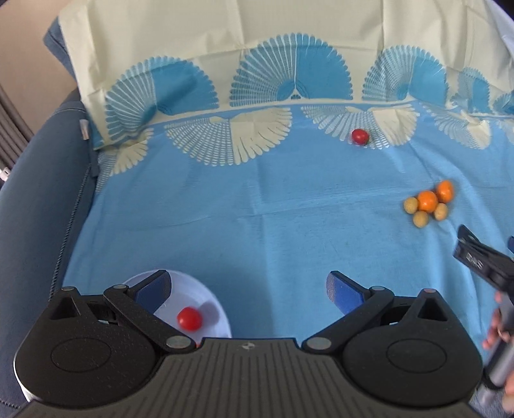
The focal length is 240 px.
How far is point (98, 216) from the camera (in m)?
0.40
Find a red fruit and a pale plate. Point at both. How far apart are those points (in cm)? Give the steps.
Red fruit: pixel (189, 318), depth ~ 26.8 cm
Pale plate: pixel (212, 305), depth ~ 28.1 cm
Difference across the image ~ 3.0 cm
Depth difference = 28.1 - 26.8 = 1.3 cm
Distance = sqrt(difference across the image**2 + depth difference**2) = sqrt(3.0**2 + 1.3**2) = 3.3 cm
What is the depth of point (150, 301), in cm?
10.7
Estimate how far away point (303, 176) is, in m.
0.39
